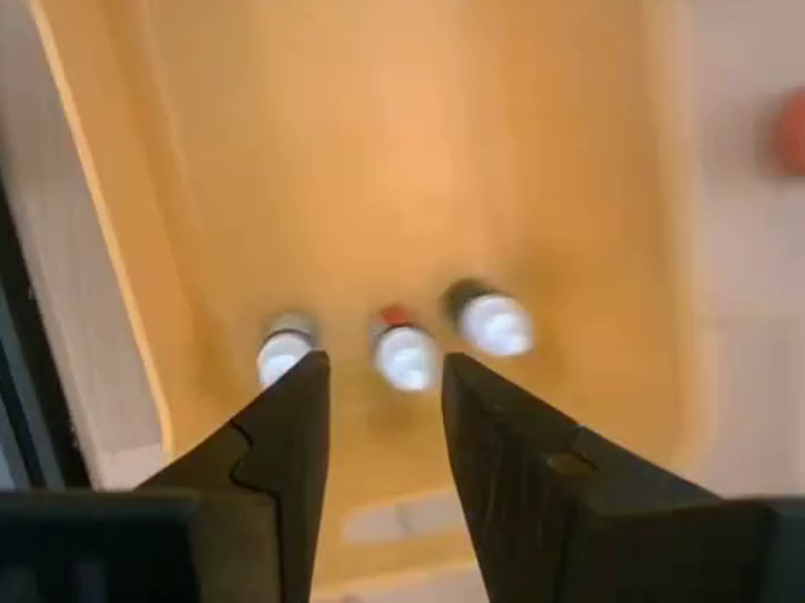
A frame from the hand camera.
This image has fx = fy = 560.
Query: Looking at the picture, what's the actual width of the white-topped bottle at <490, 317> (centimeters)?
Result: roughly 2.0 centimeters
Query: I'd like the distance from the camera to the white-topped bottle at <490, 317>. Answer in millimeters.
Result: roughly 185 millimeters
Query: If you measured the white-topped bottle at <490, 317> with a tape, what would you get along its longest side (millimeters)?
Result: roughly 34 millimeters
